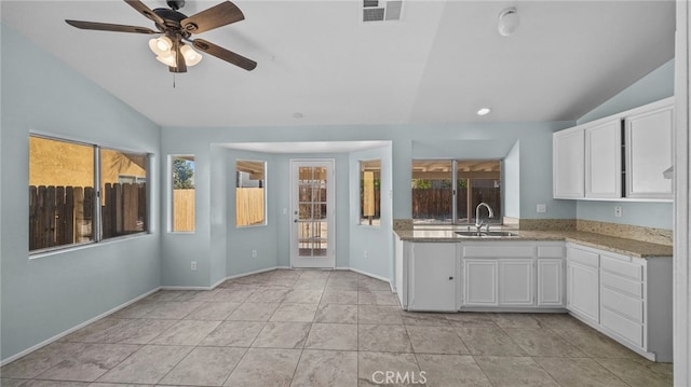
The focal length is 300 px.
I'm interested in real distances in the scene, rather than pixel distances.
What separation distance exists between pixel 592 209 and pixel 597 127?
1088mm

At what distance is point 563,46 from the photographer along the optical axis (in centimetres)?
271

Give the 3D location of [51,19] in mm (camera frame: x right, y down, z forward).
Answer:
(-2477, -1463, 2518)

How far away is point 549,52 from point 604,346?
2771mm

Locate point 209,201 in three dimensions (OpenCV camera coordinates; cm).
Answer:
(-194, 11, 429)

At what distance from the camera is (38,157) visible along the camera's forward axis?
2811 mm

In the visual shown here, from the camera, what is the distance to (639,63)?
288 cm

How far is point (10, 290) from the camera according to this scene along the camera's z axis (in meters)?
2.54

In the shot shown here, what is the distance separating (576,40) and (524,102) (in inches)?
38.2

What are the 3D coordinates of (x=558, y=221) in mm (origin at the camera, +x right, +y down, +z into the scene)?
(2842, 374, 3986)

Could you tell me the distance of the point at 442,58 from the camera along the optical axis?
2.86 m

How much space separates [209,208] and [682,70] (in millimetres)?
4571

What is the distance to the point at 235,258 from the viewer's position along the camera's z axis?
4852 mm

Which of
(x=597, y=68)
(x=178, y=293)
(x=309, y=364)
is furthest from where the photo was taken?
(x=178, y=293)

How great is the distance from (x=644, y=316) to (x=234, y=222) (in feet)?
16.3

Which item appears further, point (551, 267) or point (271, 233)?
point (271, 233)

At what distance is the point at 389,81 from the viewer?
10.5 feet

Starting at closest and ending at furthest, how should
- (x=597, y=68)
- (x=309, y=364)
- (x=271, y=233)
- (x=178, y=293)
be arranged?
(x=309, y=364), (x=597, y=68), (x=178, y=293), (x=271, y=233)

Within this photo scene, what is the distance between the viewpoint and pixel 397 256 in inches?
153

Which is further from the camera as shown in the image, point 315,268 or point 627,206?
point 315,268

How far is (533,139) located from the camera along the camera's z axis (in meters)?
4.00

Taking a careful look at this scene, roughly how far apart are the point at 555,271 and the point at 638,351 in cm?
93
